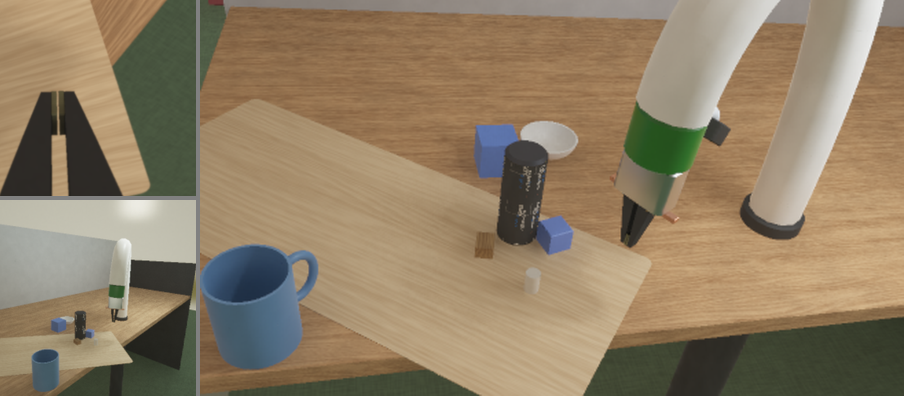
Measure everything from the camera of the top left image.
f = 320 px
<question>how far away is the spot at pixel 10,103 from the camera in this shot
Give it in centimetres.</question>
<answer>25.2 cm from the camera.</answer>
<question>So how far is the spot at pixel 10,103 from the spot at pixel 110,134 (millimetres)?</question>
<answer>About 89 mm, straight-line.</answer>
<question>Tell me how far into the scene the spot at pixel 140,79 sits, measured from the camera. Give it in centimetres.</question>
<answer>The depth is 135.9 cm.</answer>
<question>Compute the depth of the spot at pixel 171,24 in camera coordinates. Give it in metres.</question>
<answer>Somewhere near 1.217 m.</answer>
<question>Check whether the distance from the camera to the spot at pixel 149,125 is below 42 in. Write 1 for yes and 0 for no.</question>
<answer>0</answer>
